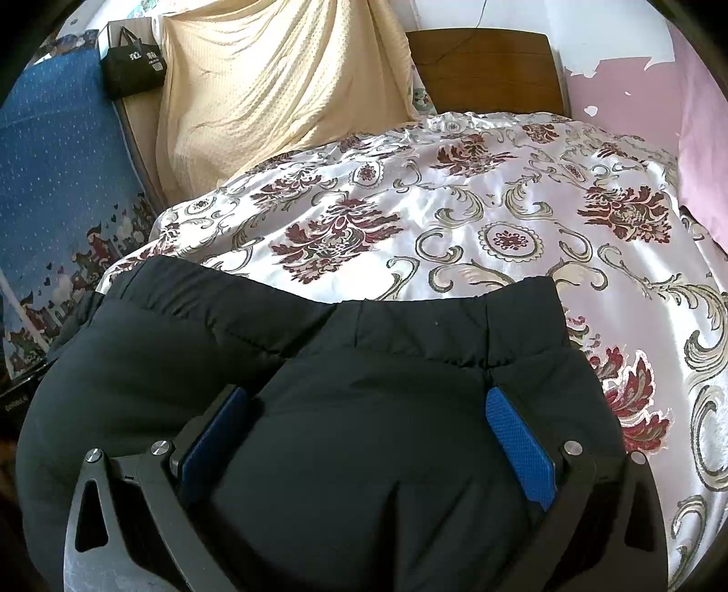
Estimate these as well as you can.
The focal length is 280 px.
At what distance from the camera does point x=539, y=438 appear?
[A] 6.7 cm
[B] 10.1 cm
A
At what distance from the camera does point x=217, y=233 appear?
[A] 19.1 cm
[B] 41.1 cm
B
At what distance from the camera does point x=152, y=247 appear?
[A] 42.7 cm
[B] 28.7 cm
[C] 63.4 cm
A
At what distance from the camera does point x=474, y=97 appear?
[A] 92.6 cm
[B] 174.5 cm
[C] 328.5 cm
A
